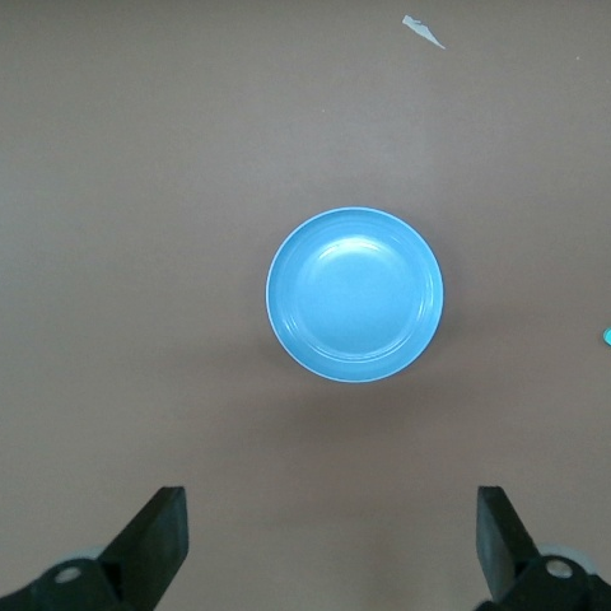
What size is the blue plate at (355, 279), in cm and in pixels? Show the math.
Actual size ≈ 19.5 cm
Edge pixels: (266, 294), (442, 294)
Size in the image = 442 - 266 = 176 px
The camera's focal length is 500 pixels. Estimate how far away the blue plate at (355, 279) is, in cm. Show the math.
Depth = focal length * actual size / size in the image = 500 * 19.5 / 176 = 55.4 cm
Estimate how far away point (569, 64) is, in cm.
53.6
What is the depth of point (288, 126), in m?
0.541
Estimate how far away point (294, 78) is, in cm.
53.3
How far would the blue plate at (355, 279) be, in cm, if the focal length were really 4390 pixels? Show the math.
Depth = focal length * actual size / size in the image = 4390 * 19.5 / 176 = 486.4 cm
